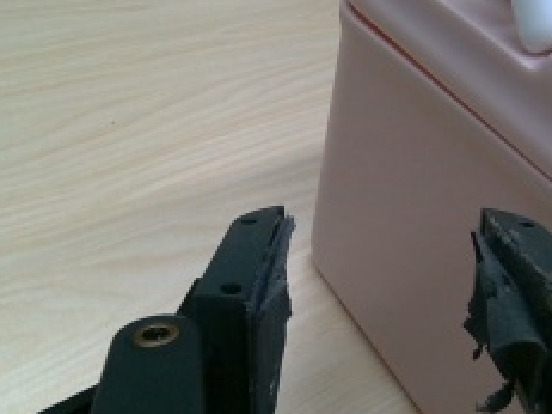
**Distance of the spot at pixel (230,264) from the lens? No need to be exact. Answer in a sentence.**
I'd estimate 84 mm.

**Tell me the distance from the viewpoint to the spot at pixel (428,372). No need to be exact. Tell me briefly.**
Maybe 182 mm.

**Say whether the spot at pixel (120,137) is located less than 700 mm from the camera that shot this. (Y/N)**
Y

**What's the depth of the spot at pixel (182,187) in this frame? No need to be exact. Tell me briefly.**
Around 281 mm.

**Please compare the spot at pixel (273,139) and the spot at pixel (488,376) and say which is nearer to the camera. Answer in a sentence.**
The spot at pixel (488,376) is closest.

